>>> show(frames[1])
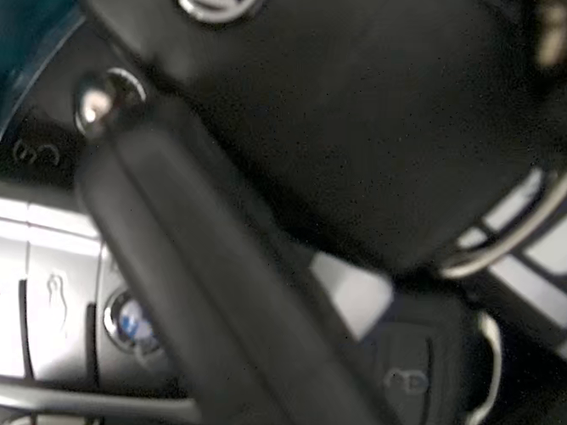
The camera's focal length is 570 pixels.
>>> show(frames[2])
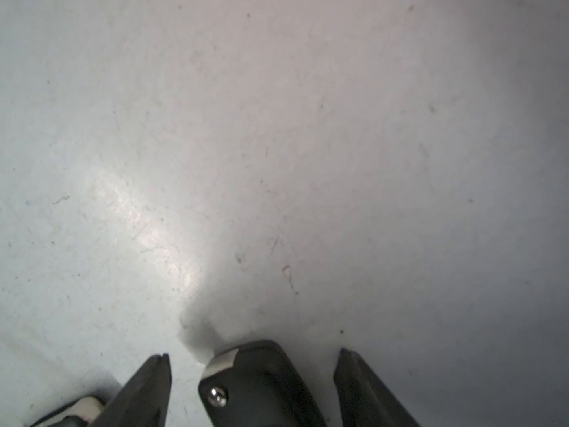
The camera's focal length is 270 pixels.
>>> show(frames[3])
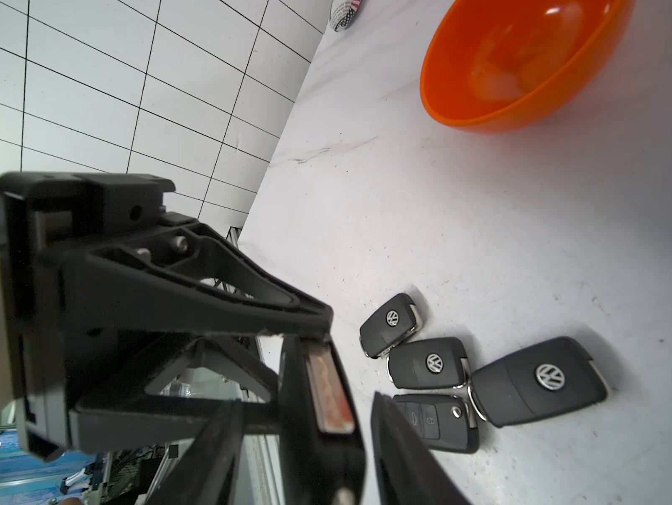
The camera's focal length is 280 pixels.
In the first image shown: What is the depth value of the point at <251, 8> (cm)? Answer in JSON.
{"estimate_cm": 7.7}

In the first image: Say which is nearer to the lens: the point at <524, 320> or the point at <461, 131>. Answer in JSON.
{"estimate": "point at <461, 131>"}

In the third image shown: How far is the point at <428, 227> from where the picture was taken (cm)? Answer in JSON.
{"estimate_cm": 26.6}

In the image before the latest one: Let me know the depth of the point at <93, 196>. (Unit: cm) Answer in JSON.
{"estimate_cm": 9.1}

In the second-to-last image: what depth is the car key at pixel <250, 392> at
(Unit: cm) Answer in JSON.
{"estimate_cm": 8.8}

